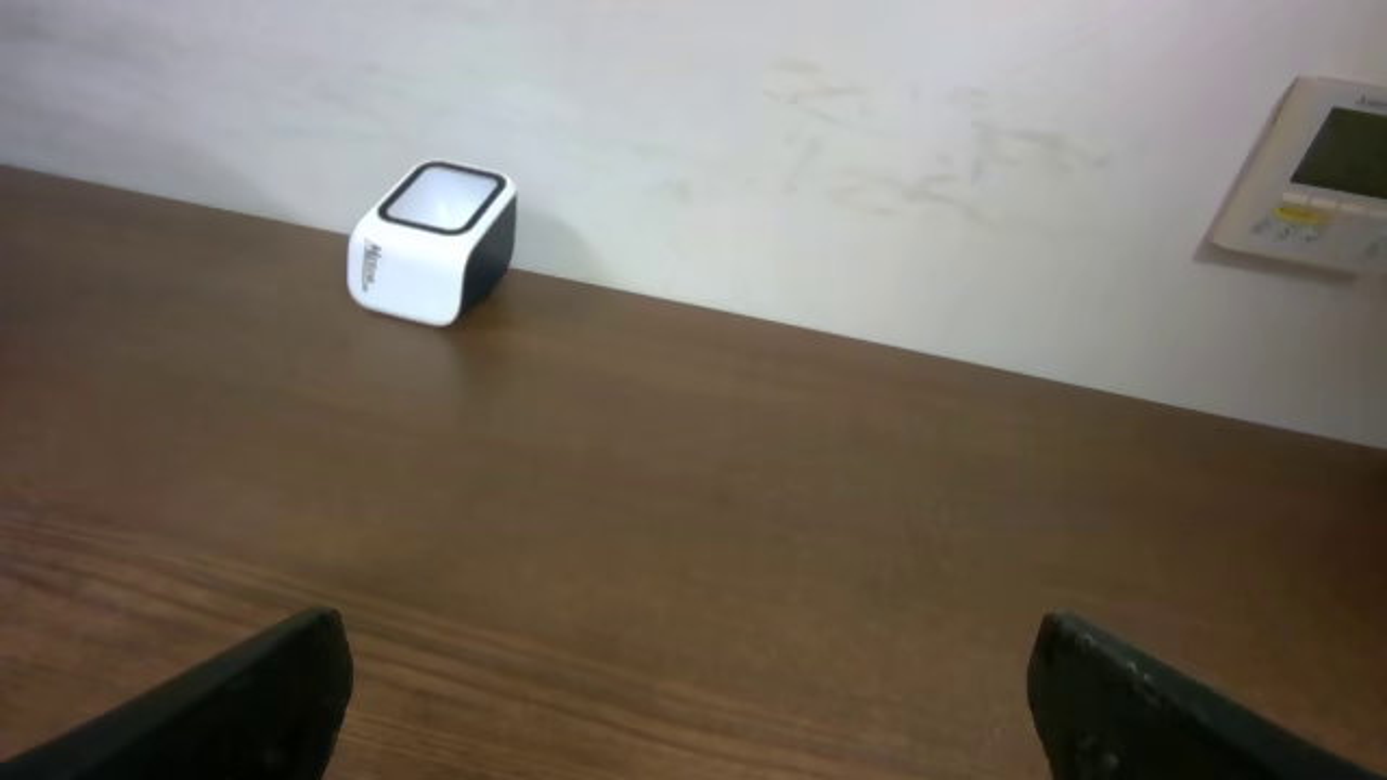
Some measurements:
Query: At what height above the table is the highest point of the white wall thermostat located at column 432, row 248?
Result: 8 cm
